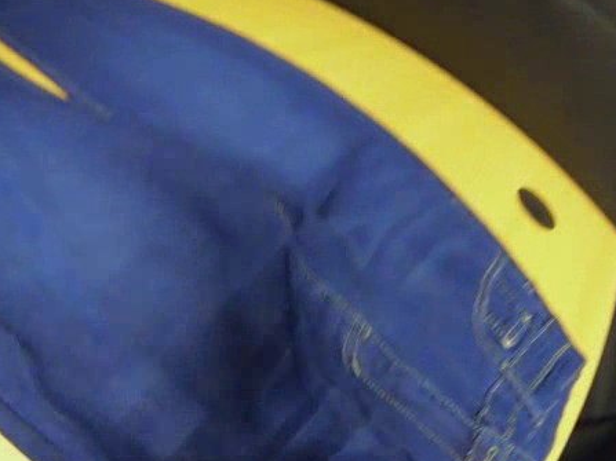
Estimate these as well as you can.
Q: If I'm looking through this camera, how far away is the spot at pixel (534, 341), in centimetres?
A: about 30.5 cm
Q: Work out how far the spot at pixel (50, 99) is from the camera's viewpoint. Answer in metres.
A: about 0.298 m
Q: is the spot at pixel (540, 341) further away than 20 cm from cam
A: yes
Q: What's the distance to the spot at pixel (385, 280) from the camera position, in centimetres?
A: about 29.3 cm
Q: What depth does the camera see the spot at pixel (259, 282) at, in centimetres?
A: about 26.3 cm
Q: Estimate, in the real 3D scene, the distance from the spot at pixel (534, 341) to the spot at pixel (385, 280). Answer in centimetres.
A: about 13.9 cm
